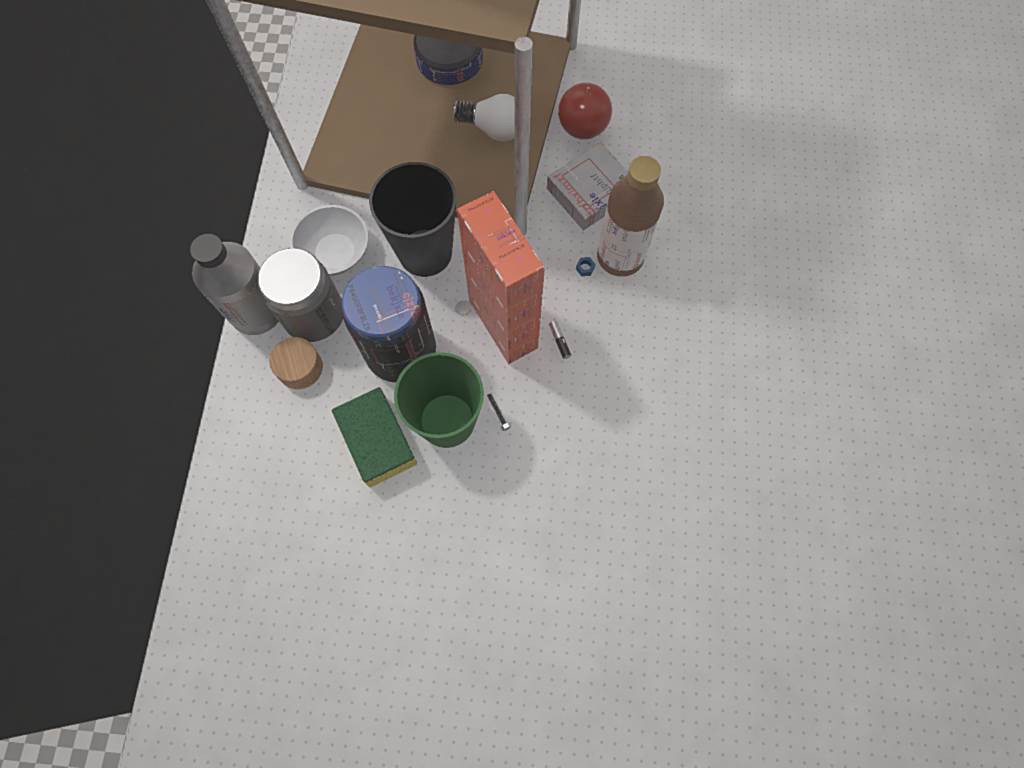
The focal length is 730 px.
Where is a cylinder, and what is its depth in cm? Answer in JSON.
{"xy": [296, 363], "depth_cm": 77.9}
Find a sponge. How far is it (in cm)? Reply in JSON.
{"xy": [374, 437], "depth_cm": 74.9}
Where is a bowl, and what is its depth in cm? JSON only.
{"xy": [332, 237], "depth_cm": 85.6}
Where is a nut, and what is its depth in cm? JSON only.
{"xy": [587, 262], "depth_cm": 84.4}
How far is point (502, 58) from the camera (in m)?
0.929
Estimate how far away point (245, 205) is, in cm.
163.2
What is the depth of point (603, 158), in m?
0.863
